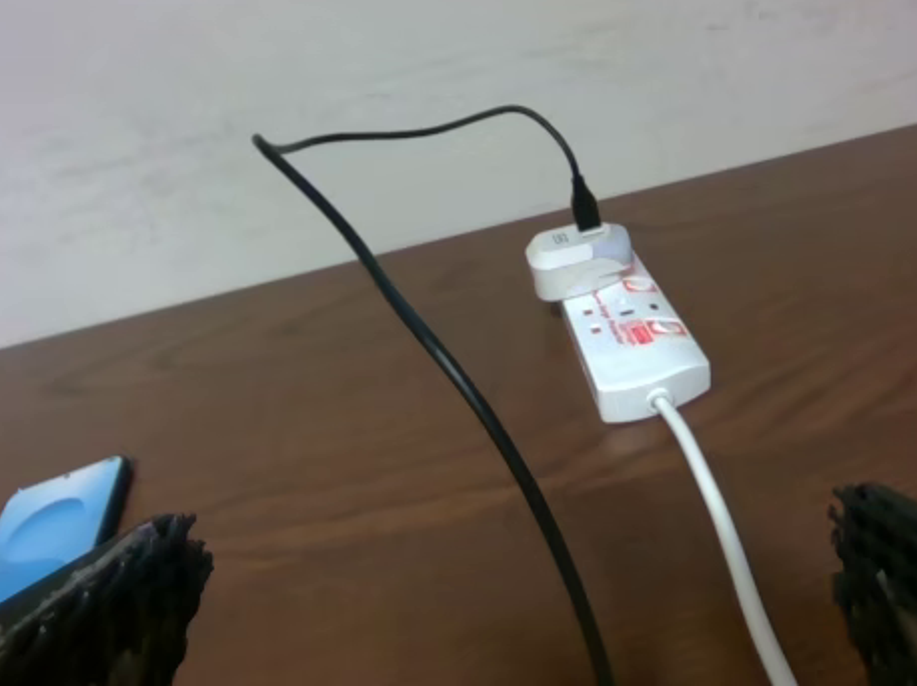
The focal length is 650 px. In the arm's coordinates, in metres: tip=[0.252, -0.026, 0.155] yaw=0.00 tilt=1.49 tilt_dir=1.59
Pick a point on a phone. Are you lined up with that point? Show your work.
Phone: at (59, 519)
Where the gripper would land if it went straight down: below the image
Offset right in the image ≈ -0.290 m
Offset up in the image ≈ 0.201 m
Image right, in the arm's axes = (cos(yaw), sin(yaw)) = (cos(0.00), sin(0.00)) = (1.000, 0.000)
Image up, in the arm's axes = (-sin(yaw), cos(yaw)) = (0.000, 1.000)
Move = offset right * image right + offset up * image up = -0.290 * (1.000, 0.000) + 0.201 * (0.000, 1.000) = (-0.290, 0.201) m
Target = tip + move = (0.252, -0.026) + (-0.290, 0.201) = (-0.038, 0.175) m
Length of the move = sqrt((-0.290)^2 + 0.201^2) = 0.353 m
Lined up (within 0.02 m)? 0.353 >= 0.02, so no
